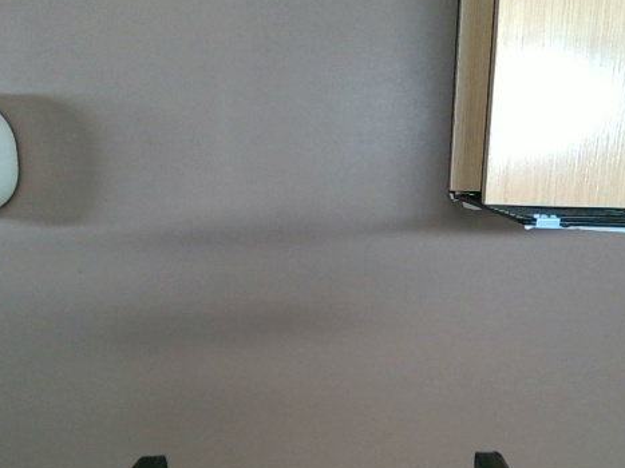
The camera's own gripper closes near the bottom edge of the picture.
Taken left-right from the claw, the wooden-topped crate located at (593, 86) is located 19.3cm to the right.
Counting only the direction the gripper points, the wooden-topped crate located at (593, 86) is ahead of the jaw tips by 27.4cm.
